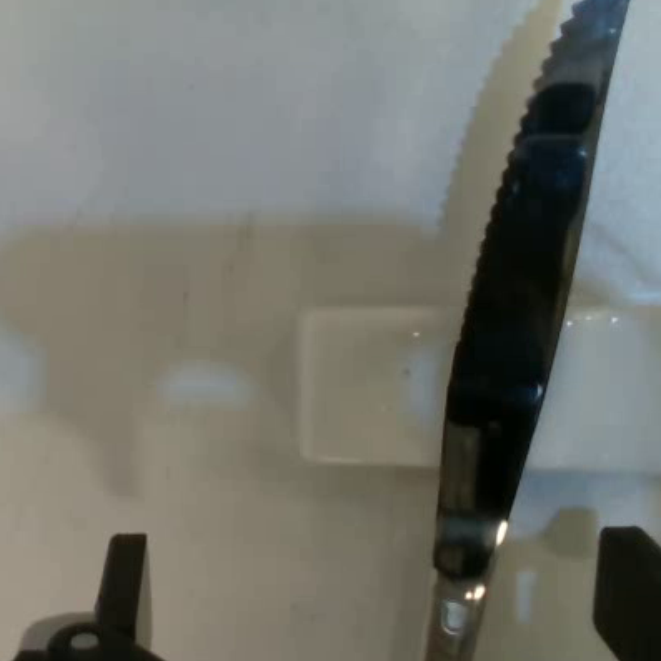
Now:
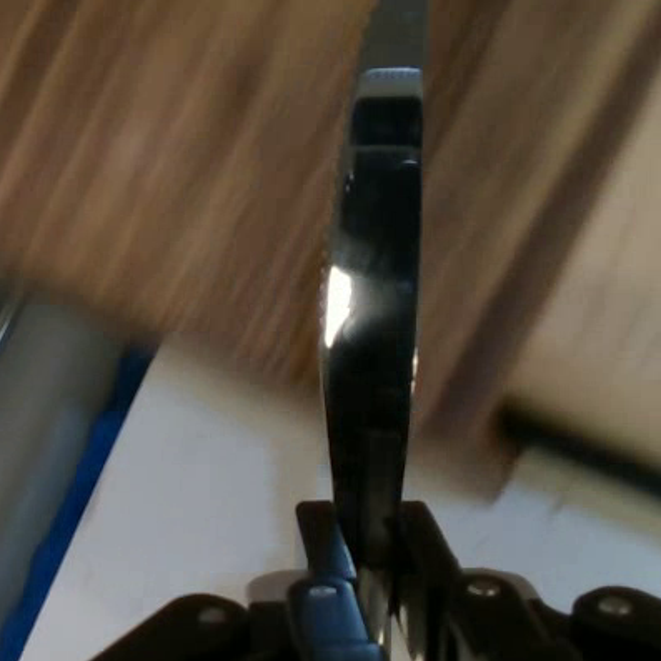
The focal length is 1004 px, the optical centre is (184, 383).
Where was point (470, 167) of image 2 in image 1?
out of view
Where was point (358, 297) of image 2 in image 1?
moved
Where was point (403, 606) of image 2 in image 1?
on the gripper
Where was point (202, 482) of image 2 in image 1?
out of view
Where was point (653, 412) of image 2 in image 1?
out of view
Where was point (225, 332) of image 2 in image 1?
out of view
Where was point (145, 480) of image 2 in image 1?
out of view
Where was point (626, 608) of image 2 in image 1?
on the gripper
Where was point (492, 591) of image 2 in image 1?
on the gripper
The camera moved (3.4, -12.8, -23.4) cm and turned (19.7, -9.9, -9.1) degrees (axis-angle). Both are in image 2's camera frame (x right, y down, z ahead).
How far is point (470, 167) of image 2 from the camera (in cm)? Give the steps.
Match in image 1: out of view, so can't triangulate
Depth by eye ~ 31.7 cm
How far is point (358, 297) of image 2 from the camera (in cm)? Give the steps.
Match in image 1: it moved, so can't triangulate
Depth by eye ~ 14.7 cm
